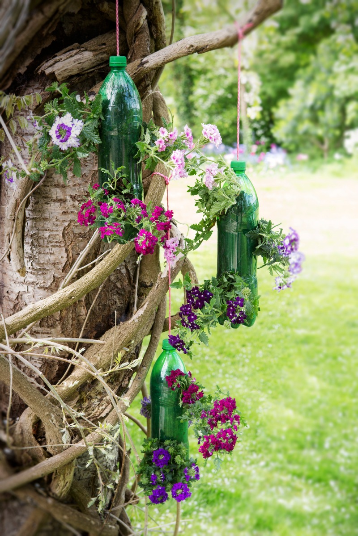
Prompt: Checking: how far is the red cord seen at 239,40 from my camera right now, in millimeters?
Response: Roughly 1369 millimeters.

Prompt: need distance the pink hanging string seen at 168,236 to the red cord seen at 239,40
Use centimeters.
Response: They're about 38.7 centimeters apart.

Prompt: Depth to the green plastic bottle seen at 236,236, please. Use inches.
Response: Estimated at 63.7 inches.

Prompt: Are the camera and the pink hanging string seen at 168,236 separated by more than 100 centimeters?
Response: Yep.

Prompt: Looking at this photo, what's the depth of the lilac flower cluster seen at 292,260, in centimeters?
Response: Estimated at 169.2 centimeters.

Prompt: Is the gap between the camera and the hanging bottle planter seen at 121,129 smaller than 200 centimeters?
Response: Yep.

